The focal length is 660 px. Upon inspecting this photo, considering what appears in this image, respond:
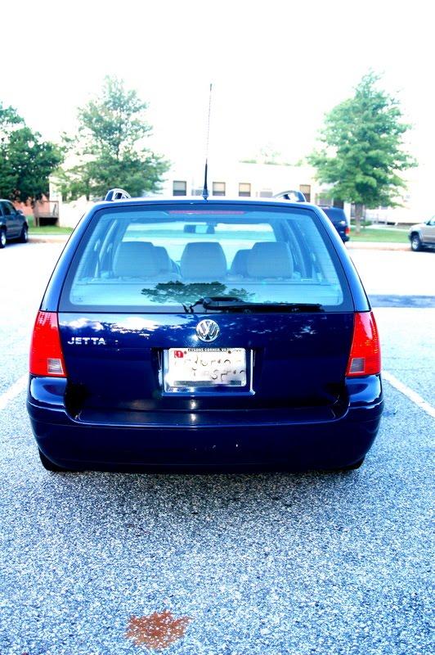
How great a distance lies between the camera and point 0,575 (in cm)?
282

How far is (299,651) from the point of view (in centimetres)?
234

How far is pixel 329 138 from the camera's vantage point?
38.4 meters

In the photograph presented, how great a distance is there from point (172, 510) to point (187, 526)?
0.66ft

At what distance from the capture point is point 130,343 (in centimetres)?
304

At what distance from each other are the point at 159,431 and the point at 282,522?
85 centimetres

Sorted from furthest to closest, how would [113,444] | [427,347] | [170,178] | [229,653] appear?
[170,178], [427,347], [113,444], [229,653]

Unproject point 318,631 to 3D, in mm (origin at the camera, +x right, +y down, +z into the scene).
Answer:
(375, 1127, 2449)

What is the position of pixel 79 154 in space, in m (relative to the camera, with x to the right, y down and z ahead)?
(-8.17, -10.26, 39.16)

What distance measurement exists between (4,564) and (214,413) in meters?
1.14

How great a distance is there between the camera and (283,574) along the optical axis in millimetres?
2855

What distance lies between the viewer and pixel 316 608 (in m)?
2.60

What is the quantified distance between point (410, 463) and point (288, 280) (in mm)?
1631

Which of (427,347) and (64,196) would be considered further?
(64,196)

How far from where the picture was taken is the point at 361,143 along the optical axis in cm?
3672

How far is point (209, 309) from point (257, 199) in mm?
847

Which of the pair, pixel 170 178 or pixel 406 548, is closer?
pixel 406 548

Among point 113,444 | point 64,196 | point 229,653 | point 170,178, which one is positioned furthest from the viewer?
point 170,178

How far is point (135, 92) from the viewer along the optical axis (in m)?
38.6

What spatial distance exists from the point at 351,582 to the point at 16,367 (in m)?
4.54

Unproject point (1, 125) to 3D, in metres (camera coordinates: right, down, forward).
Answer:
(-13.48, -12.56, 41.16)

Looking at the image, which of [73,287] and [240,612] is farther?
[73,287]

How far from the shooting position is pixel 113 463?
3.12m
